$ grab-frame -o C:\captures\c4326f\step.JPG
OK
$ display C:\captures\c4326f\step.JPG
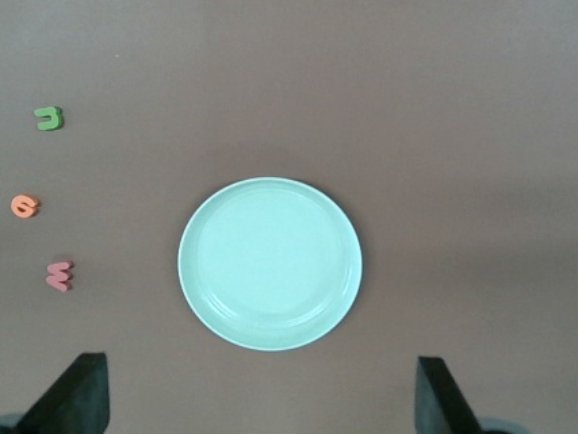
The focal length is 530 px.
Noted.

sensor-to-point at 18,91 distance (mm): 557
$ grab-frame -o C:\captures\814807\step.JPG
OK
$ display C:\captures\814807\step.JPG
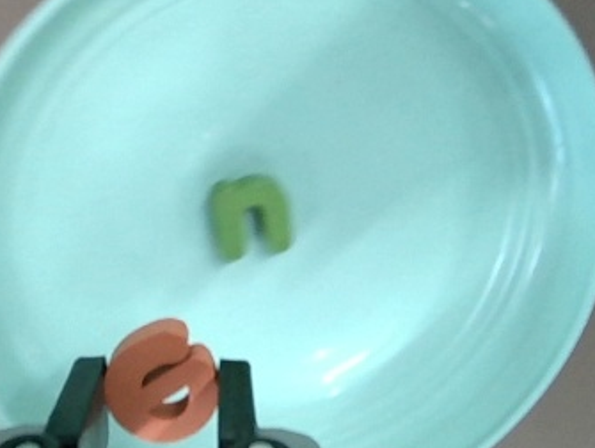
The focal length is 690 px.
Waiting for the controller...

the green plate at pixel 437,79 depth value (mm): 210
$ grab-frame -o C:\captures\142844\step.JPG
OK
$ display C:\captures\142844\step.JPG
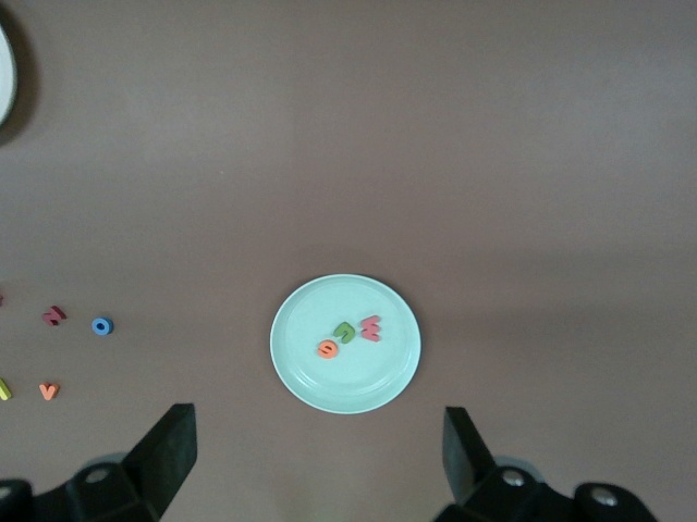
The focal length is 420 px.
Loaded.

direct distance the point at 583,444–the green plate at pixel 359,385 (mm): 330
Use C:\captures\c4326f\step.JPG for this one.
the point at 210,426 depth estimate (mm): 655
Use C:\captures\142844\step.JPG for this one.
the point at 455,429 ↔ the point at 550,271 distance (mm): 476
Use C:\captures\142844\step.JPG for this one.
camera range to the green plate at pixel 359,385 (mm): 586
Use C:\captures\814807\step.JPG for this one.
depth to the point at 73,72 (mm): 180
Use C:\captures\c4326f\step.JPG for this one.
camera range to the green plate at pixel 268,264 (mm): 590
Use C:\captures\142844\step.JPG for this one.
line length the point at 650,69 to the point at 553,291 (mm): 286
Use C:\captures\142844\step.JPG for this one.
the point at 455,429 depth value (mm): 129
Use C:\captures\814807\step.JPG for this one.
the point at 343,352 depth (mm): 242
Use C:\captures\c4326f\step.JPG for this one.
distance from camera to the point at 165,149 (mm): 566
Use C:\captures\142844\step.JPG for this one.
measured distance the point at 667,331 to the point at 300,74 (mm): 580
